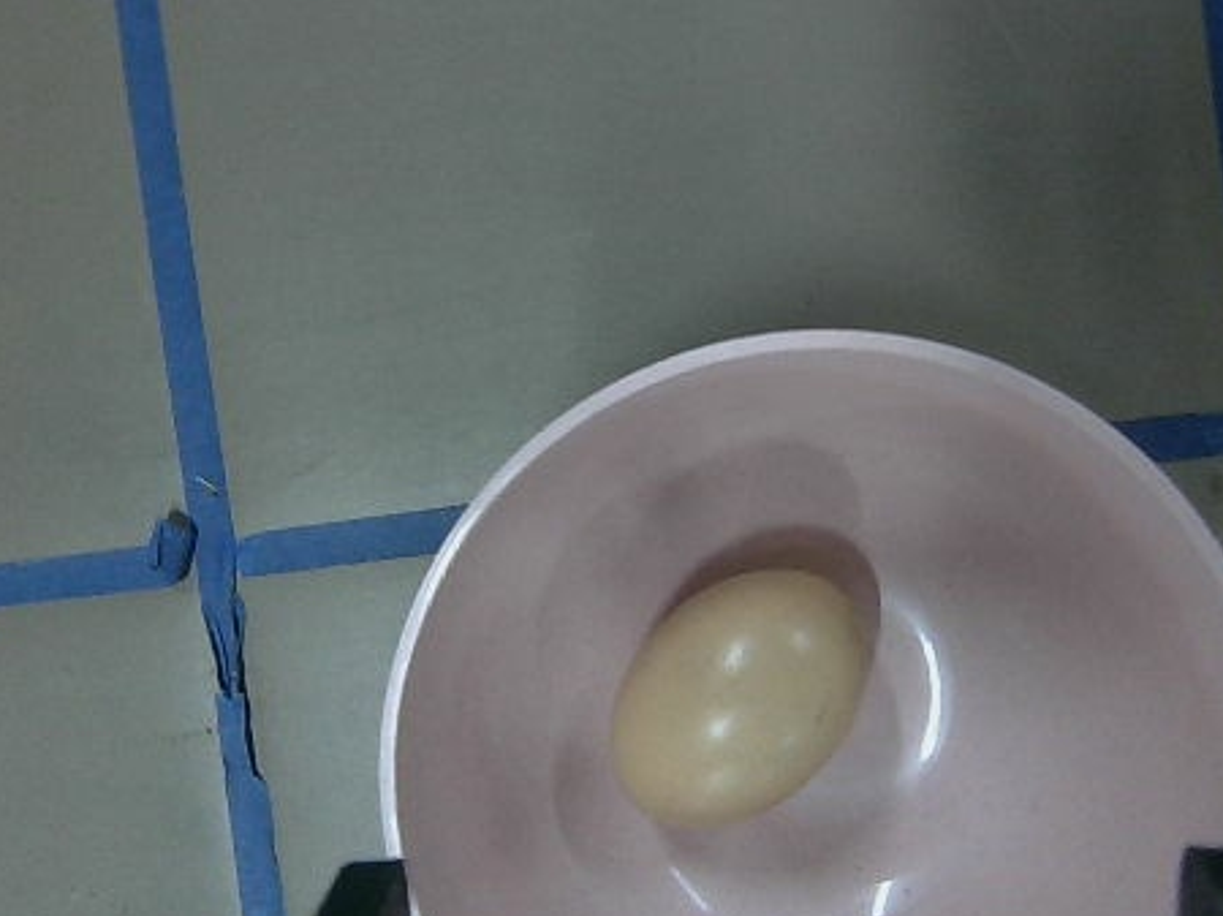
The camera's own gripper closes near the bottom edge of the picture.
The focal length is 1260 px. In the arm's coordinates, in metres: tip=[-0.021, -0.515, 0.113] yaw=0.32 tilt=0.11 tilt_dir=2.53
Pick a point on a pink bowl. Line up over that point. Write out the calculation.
Pink bowl: at (955, 909)
Where the gripper would land: (780, 732)
Offset right in the picture ≈ 0.035 m
Offset up in the picture ≈ -0.042 m
Picture right, in the arm's axes = (cos(yaw), sin(yaw)) = (cos(0.32), sin(0.32)) = (0.949, 0.315)
Picture up, in the arm's axes = (-sin(yaw), cos(yaw)) = (-0.315, 0.949)
Move = offset right × picture right + offset up × picture up = 0.035 × (0.949, 0.315) + (-0.042) × (-0.315, 0.949) = (0.046, -0.029) m
New position = tip + move = (-0.021, -0.515) + (0.046, -0.029) = (0.025, -0.544) m
Length of the move = √(0.046² + (-0.029)²) = 0.054 m
Lined up already (within 0.02 m)? 0.054 ≥ 0.02, so no
